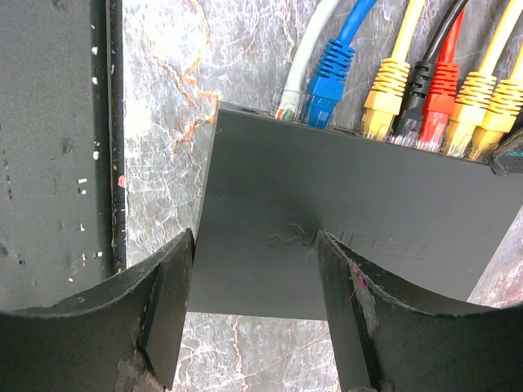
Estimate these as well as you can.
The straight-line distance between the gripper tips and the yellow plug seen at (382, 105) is 85 millimeters.
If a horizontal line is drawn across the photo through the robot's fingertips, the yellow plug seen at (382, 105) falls above it.
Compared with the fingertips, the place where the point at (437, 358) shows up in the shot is lower.
